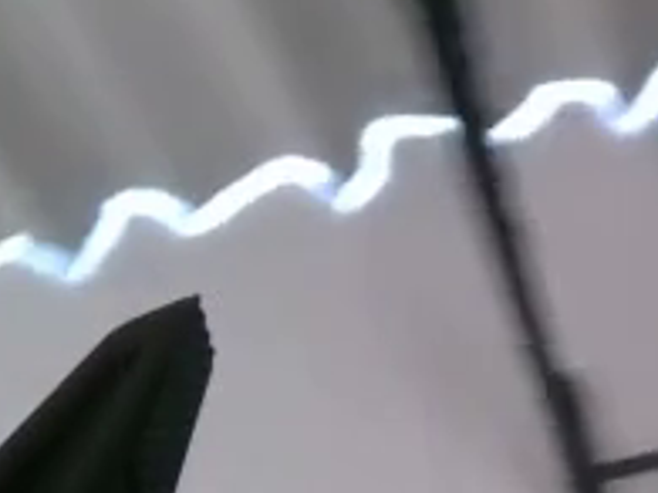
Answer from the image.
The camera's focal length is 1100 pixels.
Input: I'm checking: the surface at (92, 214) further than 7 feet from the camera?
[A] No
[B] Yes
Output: A
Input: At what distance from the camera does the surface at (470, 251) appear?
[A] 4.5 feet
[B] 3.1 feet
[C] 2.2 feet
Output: A
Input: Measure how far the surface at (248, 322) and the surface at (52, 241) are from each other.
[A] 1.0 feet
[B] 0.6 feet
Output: A
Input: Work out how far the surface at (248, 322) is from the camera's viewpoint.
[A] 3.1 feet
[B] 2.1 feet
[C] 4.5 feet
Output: C
